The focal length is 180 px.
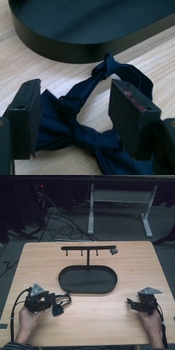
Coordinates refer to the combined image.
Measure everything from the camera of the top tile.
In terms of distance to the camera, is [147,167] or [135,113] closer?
[135,113]

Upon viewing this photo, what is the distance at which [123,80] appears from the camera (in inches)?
7.18

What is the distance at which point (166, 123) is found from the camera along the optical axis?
0.246 feet

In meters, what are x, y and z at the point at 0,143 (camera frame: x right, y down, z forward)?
(-0.029, 0.019, 0.056)

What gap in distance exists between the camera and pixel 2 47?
0.185 meters

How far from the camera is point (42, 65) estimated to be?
181 millimetres

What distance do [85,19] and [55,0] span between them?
0.053 m

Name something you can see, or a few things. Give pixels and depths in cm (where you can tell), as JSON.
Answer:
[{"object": "black tray", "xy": [69, 46], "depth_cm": 16.7}, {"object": "navy bow tie", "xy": [77, 124]}]

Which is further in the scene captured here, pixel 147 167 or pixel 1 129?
pixel 147 167

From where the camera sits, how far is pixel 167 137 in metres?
0.070

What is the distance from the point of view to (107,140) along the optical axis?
0.125m

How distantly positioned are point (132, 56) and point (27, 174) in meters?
0.156

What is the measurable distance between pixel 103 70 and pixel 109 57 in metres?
0.013

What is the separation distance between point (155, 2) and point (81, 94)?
8.09 inches

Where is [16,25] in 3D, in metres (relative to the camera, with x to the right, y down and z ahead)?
(-0.076, -0.066, 0.181)

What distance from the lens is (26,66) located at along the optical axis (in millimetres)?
178

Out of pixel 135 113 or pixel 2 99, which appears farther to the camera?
pixel 2 99

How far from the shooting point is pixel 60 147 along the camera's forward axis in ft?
0.457
